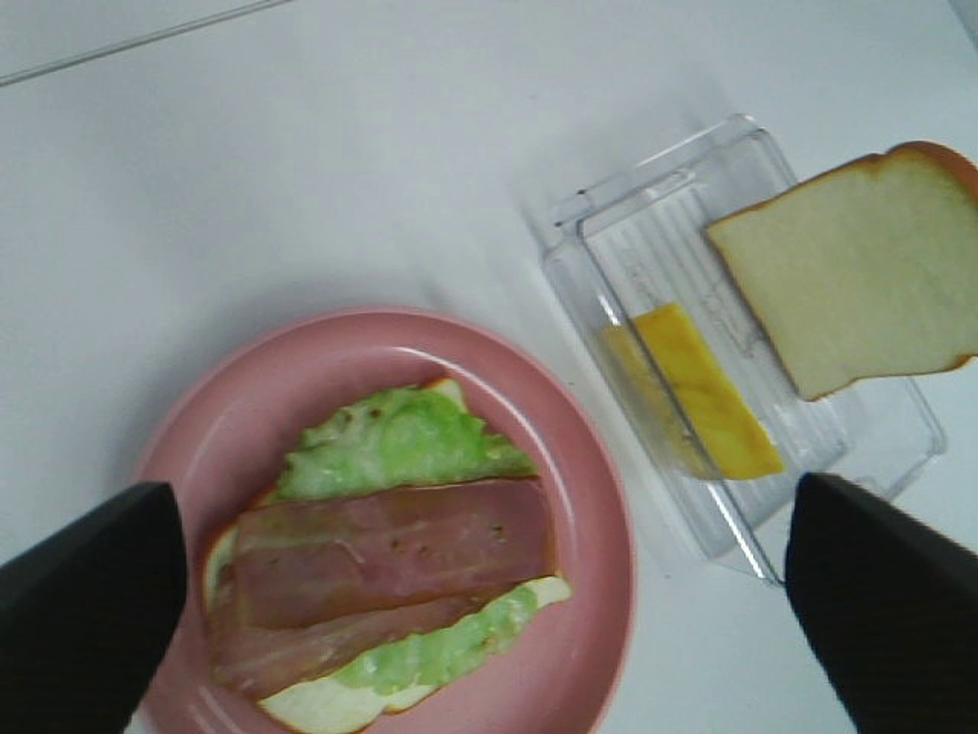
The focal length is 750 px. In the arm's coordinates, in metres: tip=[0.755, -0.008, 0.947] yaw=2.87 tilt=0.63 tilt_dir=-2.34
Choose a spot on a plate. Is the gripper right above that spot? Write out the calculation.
Plate: pixel (219, 447)
Where the gripper would land: (321, 495)
Error right in the picture ≈ -0.037 m
Error up in the picture ≈ 0.019 m
Picture right, in the arm's axes = (cos(yaw), sin(yaw)) = (cos(2.87), sin(2.87)) = (-0.963, 0.268)
Picture up, in the arm's axes = (-sin(yaw), cos(yaw)) = (-0.268, -0.963)
Move = error right × picture right + error up × picture up = -0.037 × (-0.963, 0.268) + 0.019 × (-0.268, -0.963) = (0.031, -0.028) m
New position = tip + move = (0.755, -0.008) + (0.031, -0.028) = (0.786, -0.036) m
Length of the move = √(0.031² + (-0.028)²) = 0.042 m
Lined up (within 0.02 m)? 0.042 ≥ 0.02, so no
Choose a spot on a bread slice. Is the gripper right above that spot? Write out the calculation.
Bread slice: pixel (853, 266)
Where the gripper would land: (321, 495)
Error right in the picture ≈ 0.235 m
Error up in the picture ≈ 0.106 m
Picture right, in the arm's axes = (cos(yaw), sin(yaw)) = (cos(2.87), sin(2.87)) = (-0.963, 0.268)
Picture up, in the arm's axes = (-sin(yaw), cos(yaw)) = (-0.268, -0.963)
Move = error right × picture right + error up × picture up = 0.235 × (-0.963, 0.268) + 0.106 × (-0.268, -0.963) = (-0.255, -0.039) m
New position = tip + move = (0.755, -0.008) + (-0.255, -0.039) = (0.500, -0.047) m
Length of the move = √((-0.255)² + (-0.039)²) = 0.258 m
Lined up (within 0.02 m)? 0.258 ≥ 0.02, so no
